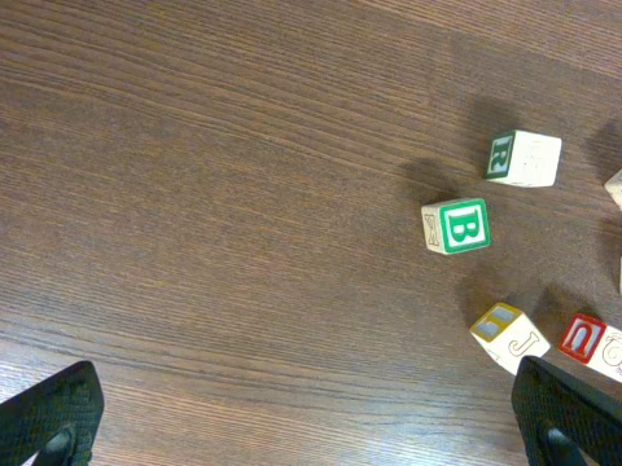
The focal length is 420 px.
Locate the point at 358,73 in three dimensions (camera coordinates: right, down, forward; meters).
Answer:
(0.031, -0.105, 0.275)

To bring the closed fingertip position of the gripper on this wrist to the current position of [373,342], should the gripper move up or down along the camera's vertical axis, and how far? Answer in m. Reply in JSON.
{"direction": "down", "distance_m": 0.041}

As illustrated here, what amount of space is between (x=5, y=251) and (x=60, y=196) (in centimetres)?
5.0

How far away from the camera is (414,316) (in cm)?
28.9

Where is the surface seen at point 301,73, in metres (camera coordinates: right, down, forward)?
(-0.006, -0.104, 0.272)

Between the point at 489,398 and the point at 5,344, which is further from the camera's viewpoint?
the point at 489,398

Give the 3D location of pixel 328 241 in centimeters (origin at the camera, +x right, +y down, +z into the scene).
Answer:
(1.2, 0.6, 28.1)

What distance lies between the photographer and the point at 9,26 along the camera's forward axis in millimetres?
257

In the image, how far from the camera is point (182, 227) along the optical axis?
273 mm

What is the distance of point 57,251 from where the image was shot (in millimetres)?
267

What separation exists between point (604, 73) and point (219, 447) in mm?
369

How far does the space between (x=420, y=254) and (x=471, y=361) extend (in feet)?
0.281

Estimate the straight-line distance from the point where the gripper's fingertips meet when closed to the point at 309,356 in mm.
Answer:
196

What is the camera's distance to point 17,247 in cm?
26.5

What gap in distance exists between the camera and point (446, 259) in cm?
28.8

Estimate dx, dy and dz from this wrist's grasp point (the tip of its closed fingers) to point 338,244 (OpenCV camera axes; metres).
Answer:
(0.020, -0.027, 0.186)

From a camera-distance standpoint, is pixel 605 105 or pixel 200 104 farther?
pixel 605 105

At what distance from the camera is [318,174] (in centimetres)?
27.7

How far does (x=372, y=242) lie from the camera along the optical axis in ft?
0.929

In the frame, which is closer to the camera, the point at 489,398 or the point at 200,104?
the point at 200,104

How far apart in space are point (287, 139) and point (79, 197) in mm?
137

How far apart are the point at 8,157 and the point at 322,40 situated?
21.2 centimetres

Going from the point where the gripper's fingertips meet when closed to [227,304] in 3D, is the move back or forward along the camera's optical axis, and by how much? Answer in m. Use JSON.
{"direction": "forward", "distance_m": 0.183}

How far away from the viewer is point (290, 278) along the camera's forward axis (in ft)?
0.920

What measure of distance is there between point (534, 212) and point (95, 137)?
297 millimetres
